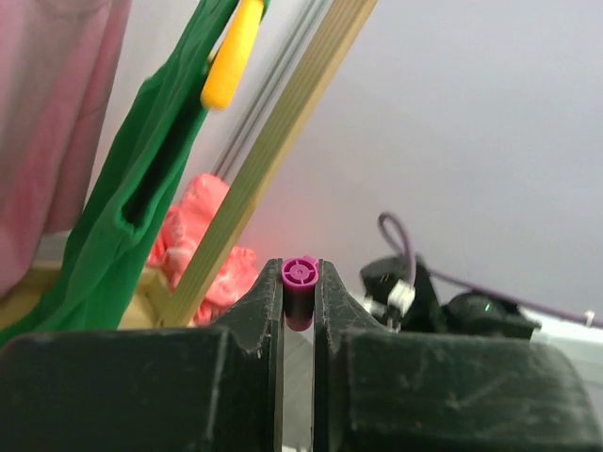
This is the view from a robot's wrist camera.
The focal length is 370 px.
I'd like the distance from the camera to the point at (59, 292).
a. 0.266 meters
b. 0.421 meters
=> b. 0.421 meters
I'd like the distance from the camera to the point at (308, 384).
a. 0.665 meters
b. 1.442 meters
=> a. 0.665 meters
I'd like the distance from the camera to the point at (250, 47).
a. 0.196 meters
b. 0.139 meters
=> a. 0.196 meters
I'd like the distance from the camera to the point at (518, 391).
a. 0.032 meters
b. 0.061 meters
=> a. 0.032 meters
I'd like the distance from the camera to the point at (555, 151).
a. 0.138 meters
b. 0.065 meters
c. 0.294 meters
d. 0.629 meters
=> d. 0.629 meters
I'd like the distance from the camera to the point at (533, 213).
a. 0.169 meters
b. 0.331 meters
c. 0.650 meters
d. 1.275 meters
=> c. 0.650 meters
